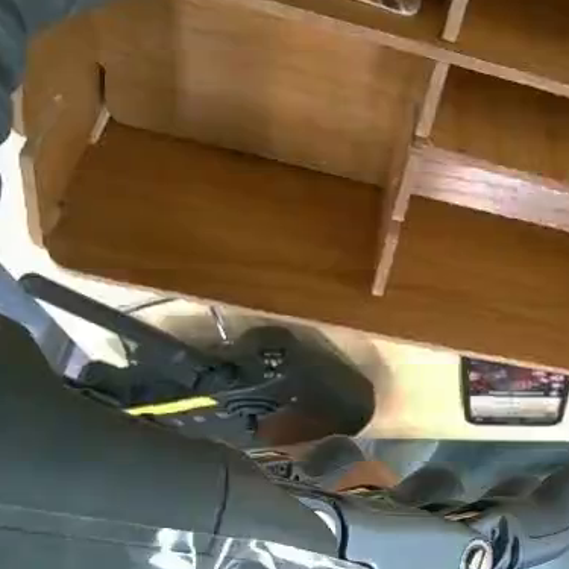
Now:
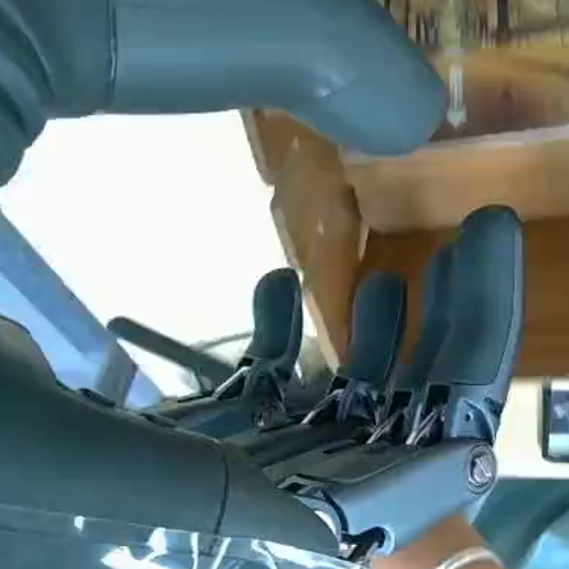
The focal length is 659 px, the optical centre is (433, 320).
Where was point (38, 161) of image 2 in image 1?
out of view
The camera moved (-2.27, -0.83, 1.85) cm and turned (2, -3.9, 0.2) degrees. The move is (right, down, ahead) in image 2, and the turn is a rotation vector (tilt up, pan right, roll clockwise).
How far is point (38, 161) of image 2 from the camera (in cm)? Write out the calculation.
In image 1: out of view, so can't triangulate
Depth by eye ≈ 32.2 cm
